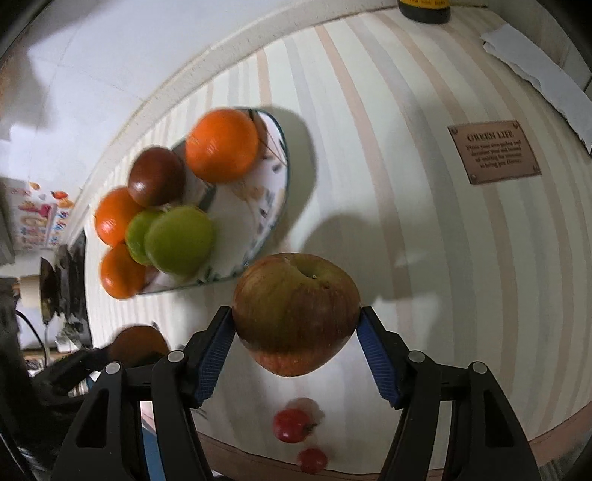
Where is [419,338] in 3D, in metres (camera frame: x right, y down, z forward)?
(0.080, 0.062, 0.125)

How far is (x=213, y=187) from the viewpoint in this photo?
207mm

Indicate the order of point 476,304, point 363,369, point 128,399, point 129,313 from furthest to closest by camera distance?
point 129,313 → point 363,369 → point 476,304 → point 128,399

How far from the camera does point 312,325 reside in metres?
0.10

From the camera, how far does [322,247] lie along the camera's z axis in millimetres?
162

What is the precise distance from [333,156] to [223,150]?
0.08 metres

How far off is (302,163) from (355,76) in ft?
0.33

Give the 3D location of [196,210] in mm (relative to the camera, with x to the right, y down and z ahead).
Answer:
(-79, -24, 172)

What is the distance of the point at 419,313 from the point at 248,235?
0.445 ft

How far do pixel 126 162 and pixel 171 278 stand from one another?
1.060 ft

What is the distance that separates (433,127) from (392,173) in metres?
0.05

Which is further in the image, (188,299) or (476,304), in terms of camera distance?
(188,299)

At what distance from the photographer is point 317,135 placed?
0.17 m

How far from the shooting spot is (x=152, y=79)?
9.15 inches

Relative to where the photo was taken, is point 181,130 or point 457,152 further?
point 181,130

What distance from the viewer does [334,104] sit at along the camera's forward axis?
17.1 cm

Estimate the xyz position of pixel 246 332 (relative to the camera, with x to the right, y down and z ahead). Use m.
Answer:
(-0.024, 0.045, 0.105)

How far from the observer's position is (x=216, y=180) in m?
0.17

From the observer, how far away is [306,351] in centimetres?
10.1

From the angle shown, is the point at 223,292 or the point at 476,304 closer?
the point at 476,304

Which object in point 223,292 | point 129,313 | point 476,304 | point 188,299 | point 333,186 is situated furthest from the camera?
point 129,313

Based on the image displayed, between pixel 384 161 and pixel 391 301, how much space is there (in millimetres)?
95

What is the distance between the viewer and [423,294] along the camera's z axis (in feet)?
0.42
